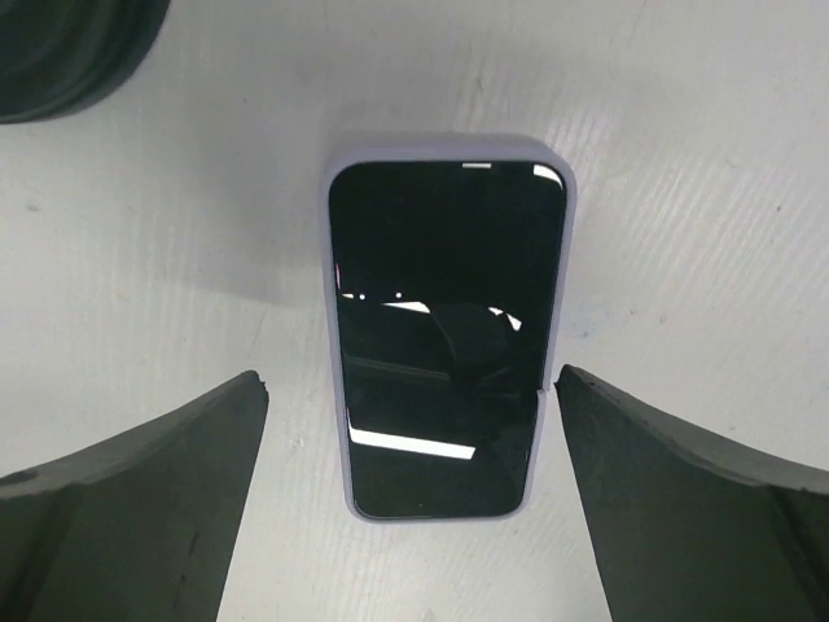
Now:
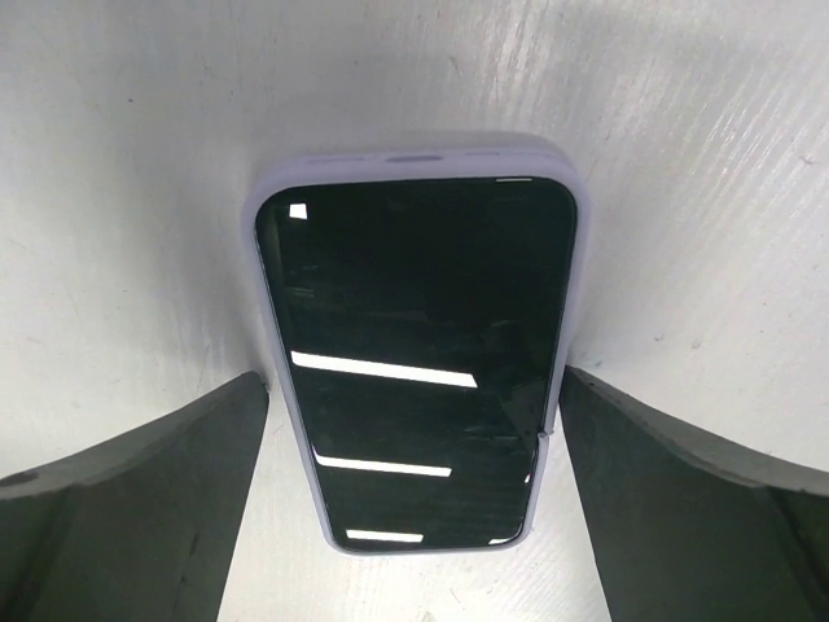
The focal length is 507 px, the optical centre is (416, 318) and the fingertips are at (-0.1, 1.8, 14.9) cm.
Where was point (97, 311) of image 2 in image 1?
[181, 272]
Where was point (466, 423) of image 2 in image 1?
[478, 380]
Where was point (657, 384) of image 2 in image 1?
[634, 355]
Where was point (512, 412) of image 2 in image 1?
[515, 372]
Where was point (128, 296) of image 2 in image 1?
[209, 259]
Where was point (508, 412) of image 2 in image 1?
[512, 372]
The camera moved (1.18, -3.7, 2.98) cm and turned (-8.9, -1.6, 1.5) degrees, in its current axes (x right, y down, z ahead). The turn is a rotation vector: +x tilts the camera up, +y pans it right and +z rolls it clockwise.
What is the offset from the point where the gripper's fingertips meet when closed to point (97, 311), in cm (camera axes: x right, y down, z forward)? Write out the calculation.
Match in image 1: (181, 272)
Lens distortion: small
Without the rotation = (181, 272) rotated by (8.9, 1.6, -1.5) degrees = (190, 198)
Parallax in y = 198 - 311 = -113 px
Pixels from centre = 198 - 318 = -120 px
Depth = (focal length * move down - pixels from centre * move ahead) / parallax = (507 * (-3.7) - (-120) * 2.98) / (-113) = (-1875.9 - (-357.6)) / (-113) = -1518.3 / (-113) = 13.4 cm
Right of the camera = (x - centre x) * depth / focal length = (97 - 416) * 13.4 / 507 = -8.4 cm
Down from the camera = (y - centre y) * depth / focal length = (311 - 318) * 13.4 / 507 = -0.2 cm
From the fingertips = (right, down, depth) - fingertips = (-8.4, -0.2, 13.4) - (-0.1, 1.8, 14.9) = (-8.3, -2.0, -1.5) cm
Is that point where the fingertips would close? no
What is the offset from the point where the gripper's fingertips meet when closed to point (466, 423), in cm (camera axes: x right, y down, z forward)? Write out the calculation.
Match in image 1: (478, 380)
Lens distortion: small
Without the rotation = (478, 380) rotated by (8.9, 1.6, -1.5) degrees = (493, 299)
Parallax in y = 299 - 423 = -124 px
Pixels from centre = 299 - 318 = -19 px
Depth = (focal length * move down - pixels from centre * move ahead) / parallax = (507 * (-3.7) - (-19) * 2.98) / (-124) = (-1875.9 - (-56.62)) / (-124) = -1819.28 / (-124) = 14.7 cm
Right of the camera = (x - centre x) * depth / focal length = (466 - 416) * 14.7 / 507 = 1.4 cm
Down from the camera = (y - centre y) * depth / focal length = (423 - 318) * 14.7 / 507 = 3.0 cm
From the fingertips = (right, down, depth) - fingertips = (1.4, 3.0, 14.7) - (-0.1, 1.8, 14.9) = (1.5, 1.2, -0.2) cm
Is that point where the fingertips would close? yes
